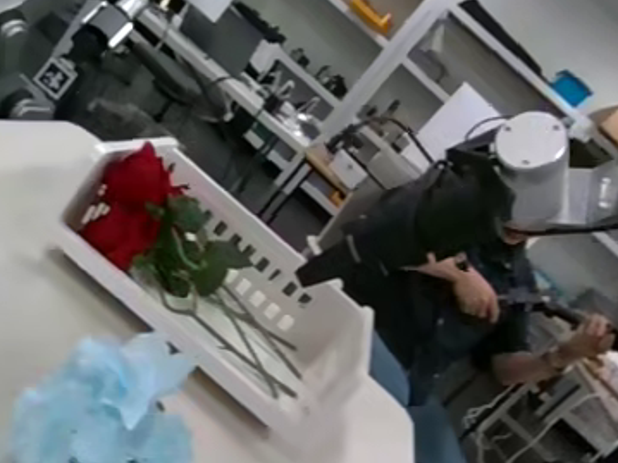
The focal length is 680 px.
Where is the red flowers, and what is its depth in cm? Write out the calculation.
Location: (133, 210)
Edge pixels: (102, 256), (157, 156)
Size in pixels = √((157 − 102)² + (256 − 156)²) = 114 px
Real size ≈ 12.2 cm
Depth = focal length × real size ÷ size in pixels = 680 × 12.2 ÷ 114 = 72.8 cm
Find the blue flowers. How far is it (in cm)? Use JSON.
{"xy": [100, 434], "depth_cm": 39.2}
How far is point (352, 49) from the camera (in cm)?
551.8
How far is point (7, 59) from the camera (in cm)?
205.8
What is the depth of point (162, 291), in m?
0.789
